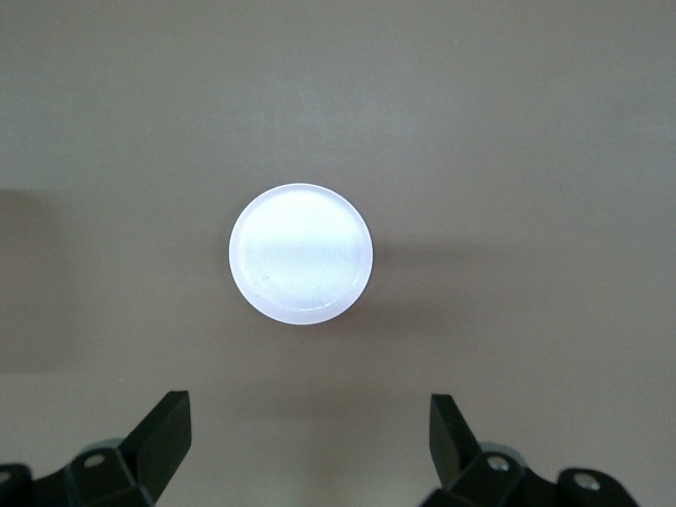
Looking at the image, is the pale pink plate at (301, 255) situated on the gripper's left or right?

left

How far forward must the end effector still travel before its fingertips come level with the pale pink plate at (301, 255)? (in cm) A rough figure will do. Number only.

38

